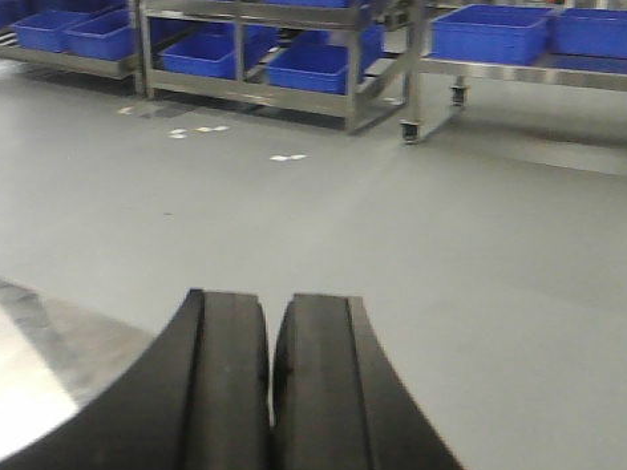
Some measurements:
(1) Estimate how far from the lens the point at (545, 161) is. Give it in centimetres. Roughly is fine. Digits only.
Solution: 264
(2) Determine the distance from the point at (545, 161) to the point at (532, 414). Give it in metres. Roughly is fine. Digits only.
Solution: 1.46
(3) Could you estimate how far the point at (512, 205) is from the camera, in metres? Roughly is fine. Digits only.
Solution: 2.29
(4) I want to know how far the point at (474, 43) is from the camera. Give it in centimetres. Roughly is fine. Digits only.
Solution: 264
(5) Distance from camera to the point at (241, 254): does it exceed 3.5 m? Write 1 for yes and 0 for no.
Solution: 0
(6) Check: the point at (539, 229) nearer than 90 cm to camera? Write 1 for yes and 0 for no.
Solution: 0
